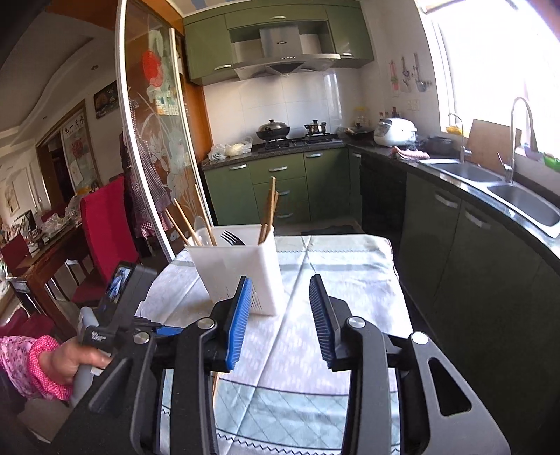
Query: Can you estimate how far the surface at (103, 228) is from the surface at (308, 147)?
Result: 1604 millimetres or so.
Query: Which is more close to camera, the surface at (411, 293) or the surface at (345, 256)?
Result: The nearer one is the surface at (345, 256).
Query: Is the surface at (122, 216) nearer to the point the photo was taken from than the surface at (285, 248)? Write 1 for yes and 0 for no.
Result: 0
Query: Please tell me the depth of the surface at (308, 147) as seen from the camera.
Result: 1702 millimetres or so.
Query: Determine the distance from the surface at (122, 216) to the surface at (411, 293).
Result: Straight line: 1784 millimetres.
